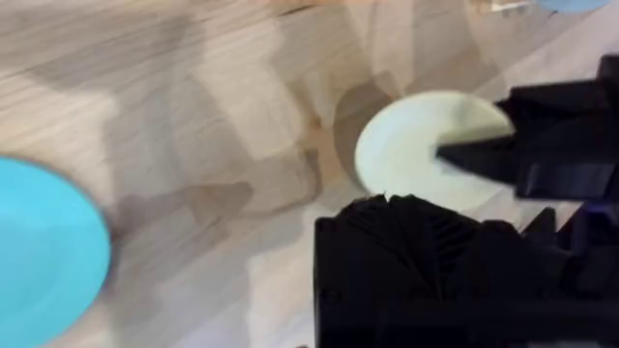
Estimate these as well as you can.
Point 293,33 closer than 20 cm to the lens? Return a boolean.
False
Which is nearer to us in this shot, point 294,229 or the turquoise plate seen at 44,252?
The turquoise plate seen at 44,252, it seems.
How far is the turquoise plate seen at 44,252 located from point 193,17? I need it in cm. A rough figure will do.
About 16 cm.
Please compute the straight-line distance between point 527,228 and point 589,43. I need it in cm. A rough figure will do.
It comes to 30 cm.
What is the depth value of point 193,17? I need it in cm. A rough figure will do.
The camera is 22 cm from point 193,17.
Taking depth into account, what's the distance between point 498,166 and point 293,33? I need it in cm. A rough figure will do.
Roughly 17 cm.
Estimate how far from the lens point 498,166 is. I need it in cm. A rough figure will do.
Roughly 22 cm from the viewpoint.
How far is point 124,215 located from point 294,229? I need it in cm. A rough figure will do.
I get 13 cm.
